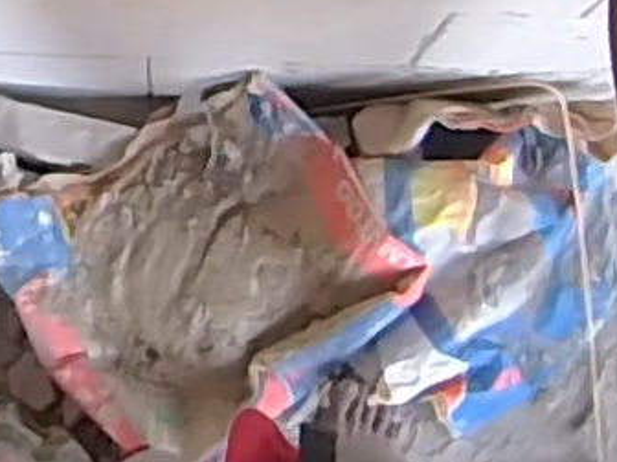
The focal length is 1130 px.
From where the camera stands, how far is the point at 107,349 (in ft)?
4.473

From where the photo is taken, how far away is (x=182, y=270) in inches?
54.29

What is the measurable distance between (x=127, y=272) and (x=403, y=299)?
1.100ft

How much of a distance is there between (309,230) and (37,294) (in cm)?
33.4

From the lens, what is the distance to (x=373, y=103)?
138.8 centimetres

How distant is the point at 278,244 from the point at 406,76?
250 millimetres

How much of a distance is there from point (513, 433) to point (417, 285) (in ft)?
0.988

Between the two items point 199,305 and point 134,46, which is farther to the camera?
point 199,305

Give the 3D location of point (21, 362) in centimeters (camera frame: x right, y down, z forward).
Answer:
(-35.8, 16.4, 141.2)

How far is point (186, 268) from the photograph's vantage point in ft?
4.523

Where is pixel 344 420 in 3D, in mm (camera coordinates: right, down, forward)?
(47, 248, 1473)

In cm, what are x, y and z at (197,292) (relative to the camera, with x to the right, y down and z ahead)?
(-13.5, 7.5, 137.6)

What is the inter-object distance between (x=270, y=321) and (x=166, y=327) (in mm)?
128

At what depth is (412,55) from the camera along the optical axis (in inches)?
50.35

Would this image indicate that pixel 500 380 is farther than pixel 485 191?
Yes

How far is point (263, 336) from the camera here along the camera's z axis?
137.0 cm

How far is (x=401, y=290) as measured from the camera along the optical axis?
134.1cm

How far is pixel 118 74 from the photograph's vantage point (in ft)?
4.332

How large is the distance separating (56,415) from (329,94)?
0.522 m

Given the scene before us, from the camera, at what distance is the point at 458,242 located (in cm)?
134.5
